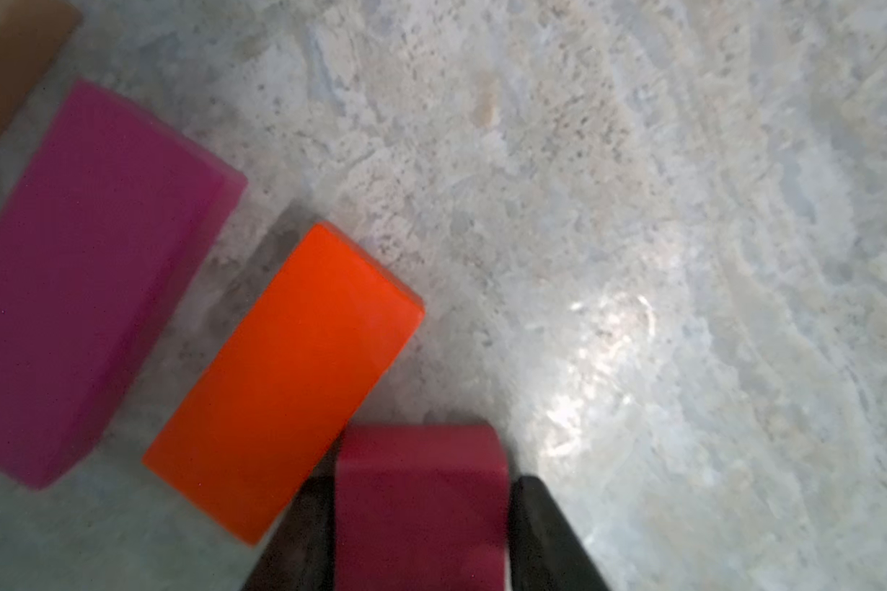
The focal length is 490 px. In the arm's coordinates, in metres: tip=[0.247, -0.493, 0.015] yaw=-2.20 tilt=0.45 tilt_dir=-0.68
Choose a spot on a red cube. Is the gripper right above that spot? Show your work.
Red cube: at (422, 526)
Spot straight below the gripper: (419, 499)
Gap right in the picture ≈ 0.000 m
Gap up in the picture ≈ 0.004 m
Picture right, in the arm's axes = (cos(yaw), sin(yaw)) = (cos(-2.20), sin(-2.20)) = (-0.589, -0.808)
Picture up, in the arm's axes = (-sin(yaw), cos(yaw)) = (0.808, -0.589)
Move = gap right * picture right + gap up * picture up = 0.000 * (-0.589, -0.808) + 0.004 * (0.808, -0.589) = (0.003, -0.002) m
New position = tip + move = (0.247, -0.493) + (0.003, -0.002) = (0.250, -0.495) m
Distance to move = sqrt(0.003^2 + (-0.002)^2) = 0.004 m
Lined up (within 0.02 m)? 0.004 < 0.02, so yes
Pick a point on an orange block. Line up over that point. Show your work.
Orange block: at (286, 375)
Spot straight below the gripper: (419, 499)
Gap right in the picture ≈ -0.022 m
Gap up in the picture ≈ 0.027 m
Picture right, in the arm's axes = (cos(yaw), sin(yaw)) = (cos(-2.20), sin(-2.20)) = (-0.589, -0.808)
Picture up, in the arm's axes = (-sin(yaw), cos(yaw)) = (0.808, -0.589)
Move = gap right * picture right + gap up * picture up = -0.022 * (-0.589, -0.808) + 0.027 * (0.808, -0.589) = (0.035, 0.002) m
New position = tip + move = (0.247, -0.493) + (0.035, 0.002) = (0.282, -0.491) m
Distance to move = sqrt(0.035^2 + 0.002^2) = 0.035 m
Lined up to begin with (within 0.02 m)? 0.035 >= 0.02, so no
